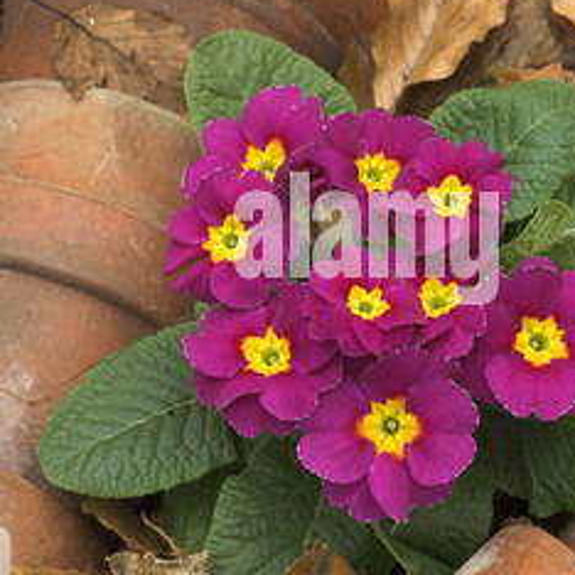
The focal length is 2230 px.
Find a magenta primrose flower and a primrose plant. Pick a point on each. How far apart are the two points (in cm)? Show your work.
Magenta primrose flower: at (391, 436), depth ≈ 52.4 cm
Primrose plant: at (387, 328), depth ≈ 52.3 cm
Gap in the image plane ≈ 2.6 cm
Depth gap = 52.4 - 52.3 = 0.1 cm
Total distance = √(gap in the image plane² + depth gap²) = √(2.6² + 0.1²) = 2.6 cm
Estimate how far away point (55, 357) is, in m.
0.58
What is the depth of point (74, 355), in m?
0.58
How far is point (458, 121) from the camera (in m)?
0.59
